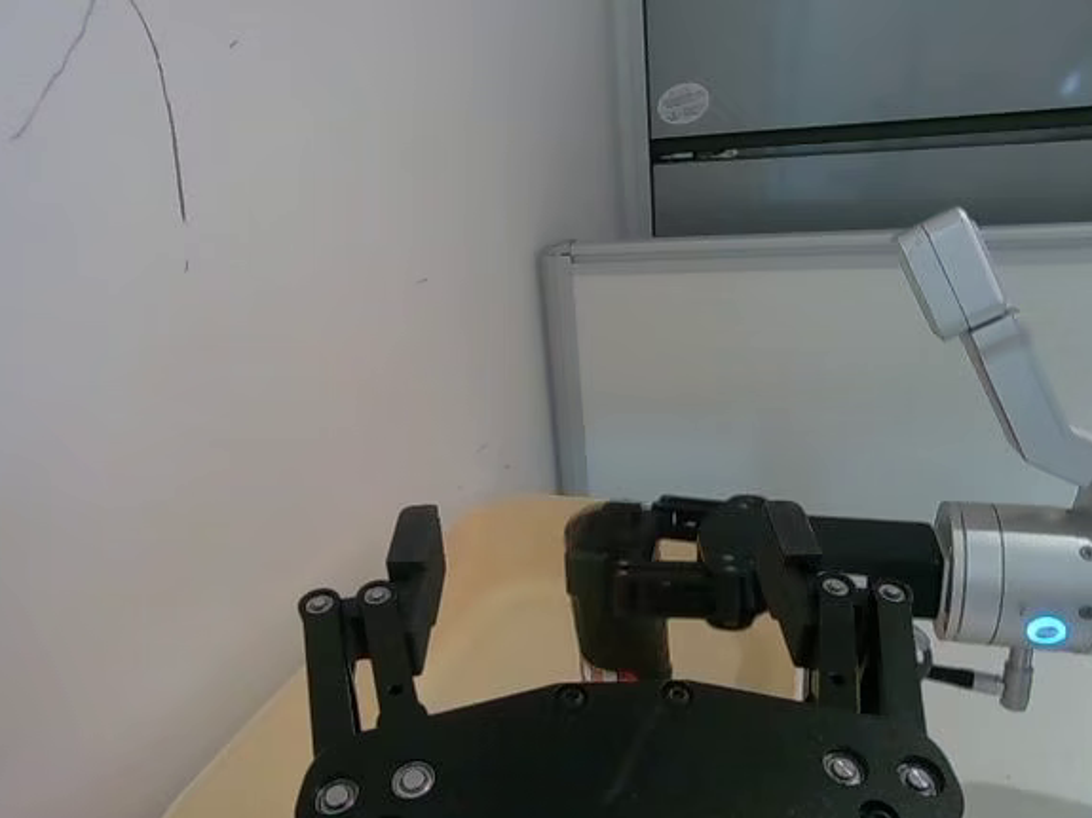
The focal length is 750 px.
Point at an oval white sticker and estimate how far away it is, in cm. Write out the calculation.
Location: (682, 105)
Edges: (658, 103), (709, 103)
Apparent span = 709 - 658 = 51 px
Physical span ~ 7.9 cm
Depth = focal length * physical span / apparent span = 750 * 7.9 / 51 = 116.2 cm
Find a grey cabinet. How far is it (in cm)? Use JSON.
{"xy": [901, 69], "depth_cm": 106.1}
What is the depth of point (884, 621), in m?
0.149
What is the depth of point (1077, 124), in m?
1.029
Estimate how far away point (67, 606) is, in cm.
35.4
